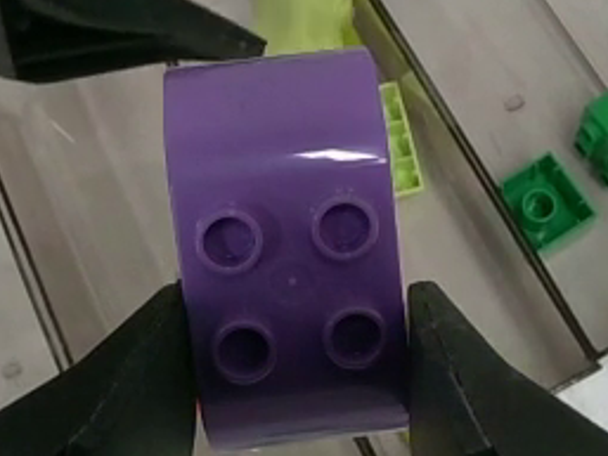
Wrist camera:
From the camera's viewpoint, is the spot at pixel (188, 412) closer in than the spot at pixel (490, 405)?
1: No
2: Yes

1: No

Depth estimate for the spot at pixel (580, 443), please.
1: 4.0 centimetres
2: 8.4 centimetres

2: 8.4 centimetres

is the spot at pixel (46, 194) more distant from the lens than the spot at pixel (76, 450)
1: No
2: Yes

2: Yes

How far does the camera sit from the spot at pixel (578, 131)?
1: 6.9 centimetres
2: 36.2 centimetres
3: 20.8 centimetres
4: 12.0 centimetres

2: 36.2 centimetres

Where along the depth axis is the spot at pixel (261, 294), counting from the camera?
1: 36.6 centimetres
2: 13.2 centimetres
3: 21.9 centimetres
4: 7.9 centimetres

2: 13.2 centimetres

